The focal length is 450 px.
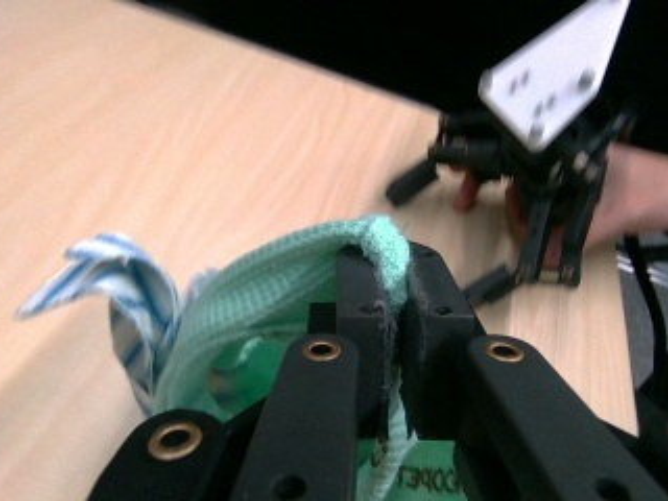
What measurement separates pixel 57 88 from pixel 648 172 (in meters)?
0.429

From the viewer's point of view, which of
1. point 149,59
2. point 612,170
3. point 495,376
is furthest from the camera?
point 149,59

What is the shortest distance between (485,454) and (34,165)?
33.3cm

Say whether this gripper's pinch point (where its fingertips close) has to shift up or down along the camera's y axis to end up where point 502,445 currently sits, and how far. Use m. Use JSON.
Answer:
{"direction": "down", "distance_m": 0.018}

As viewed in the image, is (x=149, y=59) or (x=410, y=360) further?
(x=149, y=59)

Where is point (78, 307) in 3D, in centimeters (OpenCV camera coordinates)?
(-13.7, 3.1, 24.4)

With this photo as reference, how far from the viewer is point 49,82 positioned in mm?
360

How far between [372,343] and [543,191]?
0.227 metres

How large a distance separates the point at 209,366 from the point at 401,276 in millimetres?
65

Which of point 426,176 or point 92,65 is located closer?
point 426,176

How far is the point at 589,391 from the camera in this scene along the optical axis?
26.8 cm

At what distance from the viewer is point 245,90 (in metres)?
0.402

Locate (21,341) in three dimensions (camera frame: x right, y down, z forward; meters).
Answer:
(-0.156, 0.045, 0.228)

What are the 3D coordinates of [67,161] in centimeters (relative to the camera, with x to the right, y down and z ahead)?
(-18.0, -6.0, 31.0)

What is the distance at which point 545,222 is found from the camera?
0.266 metres

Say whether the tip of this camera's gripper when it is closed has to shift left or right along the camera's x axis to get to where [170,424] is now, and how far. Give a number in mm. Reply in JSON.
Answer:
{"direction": "left", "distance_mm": 34}

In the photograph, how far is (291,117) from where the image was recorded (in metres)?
0.388

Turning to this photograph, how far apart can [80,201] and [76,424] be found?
145 millimetres

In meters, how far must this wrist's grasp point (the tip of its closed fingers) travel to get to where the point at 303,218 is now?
0.209

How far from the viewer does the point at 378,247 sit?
0.096 meters

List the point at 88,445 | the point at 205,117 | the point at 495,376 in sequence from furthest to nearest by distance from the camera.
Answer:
the point at 205,117
the point at 88,445
the point at 495,376

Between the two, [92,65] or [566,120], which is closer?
[566,120]

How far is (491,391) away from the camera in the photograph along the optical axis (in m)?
0.062

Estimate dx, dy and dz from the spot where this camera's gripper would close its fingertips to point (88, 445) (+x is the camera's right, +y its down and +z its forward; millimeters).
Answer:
(-122, 80, 91)

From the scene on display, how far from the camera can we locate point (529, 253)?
259mm

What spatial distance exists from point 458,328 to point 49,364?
0.727ft

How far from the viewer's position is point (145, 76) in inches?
15.24
